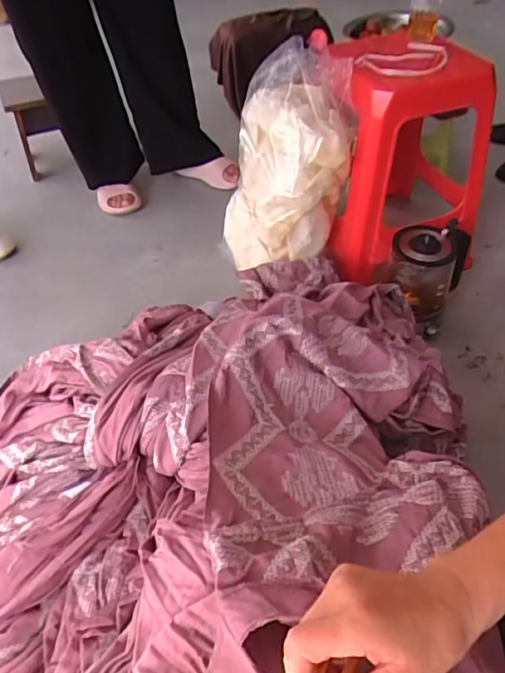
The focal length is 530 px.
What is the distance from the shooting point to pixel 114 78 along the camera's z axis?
1269 millimetres

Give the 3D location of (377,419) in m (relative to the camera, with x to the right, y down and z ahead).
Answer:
(0.155, 0.103, 0.655)

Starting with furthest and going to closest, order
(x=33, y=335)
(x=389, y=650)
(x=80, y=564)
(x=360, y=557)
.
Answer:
(x=33, y=335)
(x=80, y=564)
(x=360, y=557)
(x=389, y=650)

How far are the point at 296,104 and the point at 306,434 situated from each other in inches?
26.42

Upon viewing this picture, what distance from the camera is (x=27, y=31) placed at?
43.90 inches

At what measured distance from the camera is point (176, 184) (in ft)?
4.843

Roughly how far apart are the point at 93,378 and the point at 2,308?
58.6 cm

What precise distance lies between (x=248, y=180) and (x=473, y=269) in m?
0.566

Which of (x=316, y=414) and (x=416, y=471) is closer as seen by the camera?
(x=416, y=471)

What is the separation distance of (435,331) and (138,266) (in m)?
0.676

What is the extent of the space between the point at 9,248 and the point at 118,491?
89.5 centimetres

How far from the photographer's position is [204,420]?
58.9 centimetres

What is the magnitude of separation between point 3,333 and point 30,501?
1.955ft

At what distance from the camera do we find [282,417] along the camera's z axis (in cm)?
61.5

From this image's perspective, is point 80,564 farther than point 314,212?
No

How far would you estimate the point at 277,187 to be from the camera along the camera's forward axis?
3.287 ft

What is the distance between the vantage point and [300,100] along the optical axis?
1.006m

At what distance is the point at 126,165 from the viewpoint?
145.3 centimetres

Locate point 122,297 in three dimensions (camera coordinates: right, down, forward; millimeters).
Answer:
(-298, -89, 1212)

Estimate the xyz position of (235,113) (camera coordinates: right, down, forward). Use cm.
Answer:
(-5.9, -77.1, 182.6)

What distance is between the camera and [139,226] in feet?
4.362

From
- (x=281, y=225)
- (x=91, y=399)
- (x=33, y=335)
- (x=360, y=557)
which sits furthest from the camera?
(x=33, y=335)

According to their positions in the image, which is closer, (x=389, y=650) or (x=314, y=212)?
(x=389, y=650)
